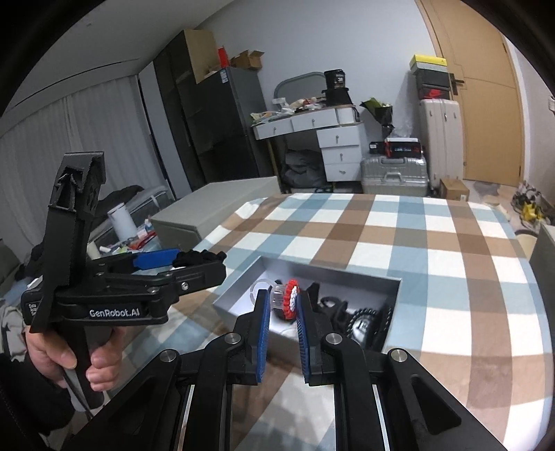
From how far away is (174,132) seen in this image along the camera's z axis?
92.30 inches

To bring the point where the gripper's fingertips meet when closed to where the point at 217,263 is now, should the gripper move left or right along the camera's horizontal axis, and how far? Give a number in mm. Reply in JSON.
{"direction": "left", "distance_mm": 50}

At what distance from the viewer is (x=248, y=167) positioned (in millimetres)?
2071

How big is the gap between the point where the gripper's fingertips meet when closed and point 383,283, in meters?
0.13

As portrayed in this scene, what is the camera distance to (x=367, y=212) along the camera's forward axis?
1.488 ft

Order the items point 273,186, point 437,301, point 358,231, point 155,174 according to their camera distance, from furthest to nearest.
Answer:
point 155,174 → point 273,186 → point 358,231 → point 437,301

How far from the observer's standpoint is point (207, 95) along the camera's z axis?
176.1 cm

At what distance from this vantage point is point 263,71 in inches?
70.86

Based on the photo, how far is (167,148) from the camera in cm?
256.8

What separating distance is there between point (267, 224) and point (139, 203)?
1503mm

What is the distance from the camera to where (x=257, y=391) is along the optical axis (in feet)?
0.60

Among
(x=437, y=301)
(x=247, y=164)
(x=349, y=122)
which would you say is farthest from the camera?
(x=247, y=164)

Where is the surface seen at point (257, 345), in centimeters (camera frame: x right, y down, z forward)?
(-1.0, 4.0, 7.6)

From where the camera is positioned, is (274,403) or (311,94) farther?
(311,94)

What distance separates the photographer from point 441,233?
0.32m

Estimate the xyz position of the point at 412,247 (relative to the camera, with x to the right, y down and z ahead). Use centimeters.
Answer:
(21.6, 1.1, 31.4)

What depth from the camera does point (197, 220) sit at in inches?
21.28

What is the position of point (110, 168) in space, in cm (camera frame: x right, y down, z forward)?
(-254.7, -107.7, 224.1)

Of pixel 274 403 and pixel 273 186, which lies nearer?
pixel 274 403

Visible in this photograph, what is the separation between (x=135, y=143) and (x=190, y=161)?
1.14 metres

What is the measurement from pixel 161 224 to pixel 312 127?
4.542 feet

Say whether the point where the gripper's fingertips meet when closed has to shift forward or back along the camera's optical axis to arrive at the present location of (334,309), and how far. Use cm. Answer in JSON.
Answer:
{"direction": "forward", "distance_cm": 9.1}

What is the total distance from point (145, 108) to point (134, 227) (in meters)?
2.54

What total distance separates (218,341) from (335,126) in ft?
5.68

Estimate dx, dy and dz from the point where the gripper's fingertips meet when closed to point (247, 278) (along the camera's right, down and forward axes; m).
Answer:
(-0.047, 0.011, 0.139)

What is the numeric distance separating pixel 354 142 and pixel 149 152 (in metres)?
3.01

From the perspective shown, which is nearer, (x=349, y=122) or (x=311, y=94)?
(x=349, y=122)
